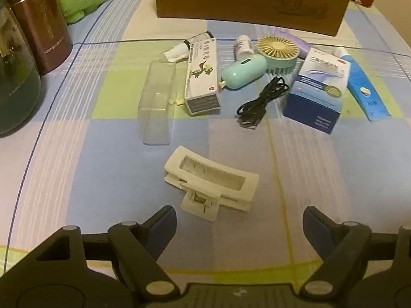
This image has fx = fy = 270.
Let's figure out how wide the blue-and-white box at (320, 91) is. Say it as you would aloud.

six centimetres

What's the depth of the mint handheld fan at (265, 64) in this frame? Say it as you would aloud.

thirty-six centimetres

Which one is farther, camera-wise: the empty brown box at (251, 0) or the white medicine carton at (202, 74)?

the empty brown box

